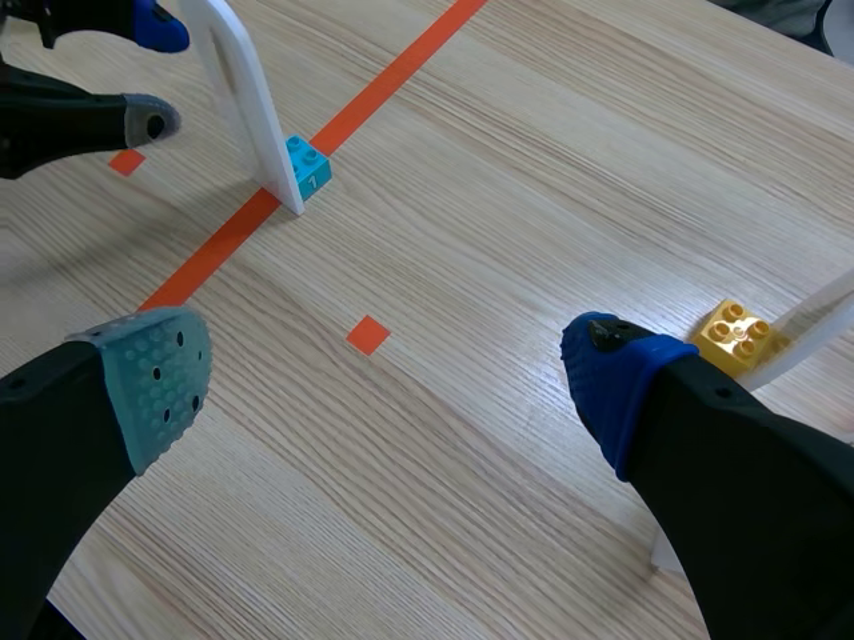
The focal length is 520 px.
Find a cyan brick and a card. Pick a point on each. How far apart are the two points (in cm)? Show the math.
Cyan brick: pixel (308, 168), depth ≈ 34.0 cm
Card: pixel (240, 95), depth ≈ 26.6 cm
Difference in the image plane ≈ 2.4 cm
Depth difference = 34.0 - 26.6 = 7.4 cm
Straight-line distance = √(difference in the image plane² + depth difference²) = √(2.4² + 7.4²) = 7.8 cm
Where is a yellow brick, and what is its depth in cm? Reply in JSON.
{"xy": [738, 334], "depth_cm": 29.9}
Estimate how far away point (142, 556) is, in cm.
27.0
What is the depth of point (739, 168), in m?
0.366
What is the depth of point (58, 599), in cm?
26.3
